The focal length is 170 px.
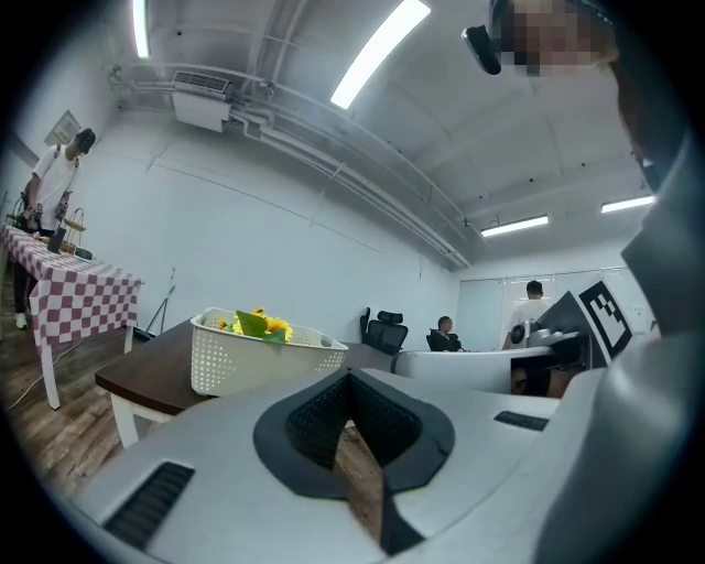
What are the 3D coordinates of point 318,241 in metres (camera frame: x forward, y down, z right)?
(2.183, -0.538, -0.455)

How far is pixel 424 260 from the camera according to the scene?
3278 millimetres

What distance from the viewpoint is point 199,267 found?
145.8 cm

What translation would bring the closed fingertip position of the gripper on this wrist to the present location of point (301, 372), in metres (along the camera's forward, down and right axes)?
(0.202, 0.136, -0.114)

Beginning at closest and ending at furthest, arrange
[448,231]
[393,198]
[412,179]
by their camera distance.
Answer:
[393,198] < [412,179] < [448,231]

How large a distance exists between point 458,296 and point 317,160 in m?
3.864

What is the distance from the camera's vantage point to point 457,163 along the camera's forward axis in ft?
6.915

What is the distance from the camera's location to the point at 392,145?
7.157 feet

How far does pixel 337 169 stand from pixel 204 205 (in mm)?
1668

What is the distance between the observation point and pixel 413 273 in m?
3.073

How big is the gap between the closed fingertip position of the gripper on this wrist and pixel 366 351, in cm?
97.2

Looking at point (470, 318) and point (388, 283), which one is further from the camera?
point (470, 318)

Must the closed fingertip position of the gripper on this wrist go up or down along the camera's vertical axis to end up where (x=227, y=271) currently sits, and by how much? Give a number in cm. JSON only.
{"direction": "up", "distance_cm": 16.8}

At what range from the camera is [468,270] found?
3437 mm

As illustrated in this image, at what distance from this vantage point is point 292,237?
200.6 centimetres

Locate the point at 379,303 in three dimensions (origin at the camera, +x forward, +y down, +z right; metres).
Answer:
(2.623, 0.349, 0.427)

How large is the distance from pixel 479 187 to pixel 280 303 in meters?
3.753

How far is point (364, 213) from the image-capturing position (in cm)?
258.2

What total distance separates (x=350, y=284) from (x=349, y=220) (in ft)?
3.184

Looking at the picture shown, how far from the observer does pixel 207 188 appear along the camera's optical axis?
147.5cm

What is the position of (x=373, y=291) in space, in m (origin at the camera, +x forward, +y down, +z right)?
(2.584, 0.152, 0.332)

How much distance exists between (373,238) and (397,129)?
1733mm

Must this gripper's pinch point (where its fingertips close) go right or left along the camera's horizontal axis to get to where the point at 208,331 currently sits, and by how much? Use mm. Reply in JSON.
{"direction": "left", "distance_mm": 247}

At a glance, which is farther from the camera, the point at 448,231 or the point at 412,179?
the point at 448,231

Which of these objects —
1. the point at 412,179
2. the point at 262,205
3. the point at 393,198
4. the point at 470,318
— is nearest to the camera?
the point at 262,205

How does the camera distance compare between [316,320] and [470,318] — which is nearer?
[316,320]

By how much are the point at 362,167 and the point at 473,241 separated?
3.074 metres
